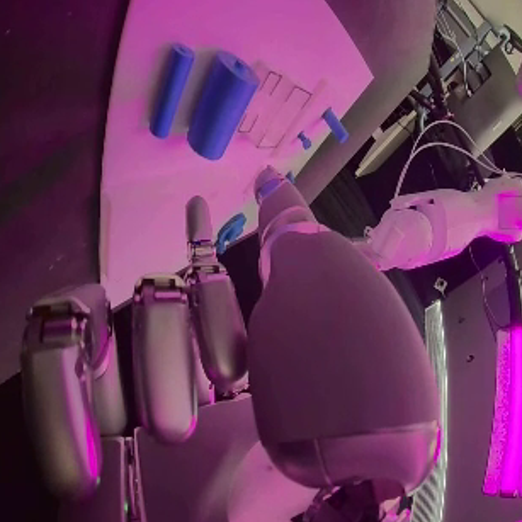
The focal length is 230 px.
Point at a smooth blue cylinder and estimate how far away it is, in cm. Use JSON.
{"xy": [230, 85], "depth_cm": 12.7}
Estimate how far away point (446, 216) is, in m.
0.332
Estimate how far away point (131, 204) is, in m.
0.188
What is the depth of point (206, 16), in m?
0.103
